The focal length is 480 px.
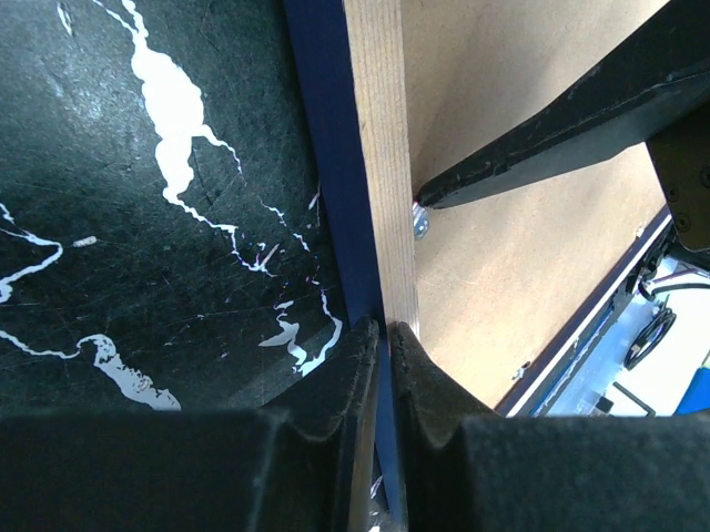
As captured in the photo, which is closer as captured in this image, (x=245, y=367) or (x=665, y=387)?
(x=245, y=367)

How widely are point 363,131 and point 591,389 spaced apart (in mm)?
781

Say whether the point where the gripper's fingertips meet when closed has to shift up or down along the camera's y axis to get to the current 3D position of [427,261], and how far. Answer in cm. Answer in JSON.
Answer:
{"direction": "up", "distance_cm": 2.1}

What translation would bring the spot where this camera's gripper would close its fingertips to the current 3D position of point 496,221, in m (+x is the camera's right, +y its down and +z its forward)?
(0.048, -0.037, 0.039)

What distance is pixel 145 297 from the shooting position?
10.5cm

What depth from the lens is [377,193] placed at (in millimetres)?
113

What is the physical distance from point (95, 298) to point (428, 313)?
117mm

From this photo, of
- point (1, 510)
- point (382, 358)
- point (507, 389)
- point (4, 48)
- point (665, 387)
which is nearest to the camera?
point (1, 510)

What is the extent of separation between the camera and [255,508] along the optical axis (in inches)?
1.28

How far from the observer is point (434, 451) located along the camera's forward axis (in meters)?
0.04

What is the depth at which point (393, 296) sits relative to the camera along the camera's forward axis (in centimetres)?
13.7

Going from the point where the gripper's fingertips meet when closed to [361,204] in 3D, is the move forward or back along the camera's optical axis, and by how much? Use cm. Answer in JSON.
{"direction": "back", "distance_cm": 3.4}

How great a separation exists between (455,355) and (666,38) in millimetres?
156

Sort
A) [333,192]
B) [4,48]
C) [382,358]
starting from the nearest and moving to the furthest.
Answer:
[4,48] → [333,192] → [382,358]

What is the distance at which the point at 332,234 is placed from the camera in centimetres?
13.5

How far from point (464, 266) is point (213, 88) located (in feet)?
0.40

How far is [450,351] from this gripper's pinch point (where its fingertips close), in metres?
0.08

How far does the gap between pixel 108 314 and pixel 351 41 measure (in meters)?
0.07

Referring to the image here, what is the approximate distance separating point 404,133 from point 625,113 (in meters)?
0.05

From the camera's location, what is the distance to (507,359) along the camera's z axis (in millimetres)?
282

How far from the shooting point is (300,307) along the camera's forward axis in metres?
0.14

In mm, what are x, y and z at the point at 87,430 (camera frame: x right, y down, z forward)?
(-19, 11, 34)

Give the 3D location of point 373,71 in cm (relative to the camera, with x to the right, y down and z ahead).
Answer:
(0.4, -3.9, 9.5)

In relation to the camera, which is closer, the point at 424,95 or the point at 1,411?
the point at 1,411

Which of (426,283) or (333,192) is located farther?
(426,283)

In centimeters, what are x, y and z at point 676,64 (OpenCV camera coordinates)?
(6.6, -4.2, 9.4)

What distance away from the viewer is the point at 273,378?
147mm
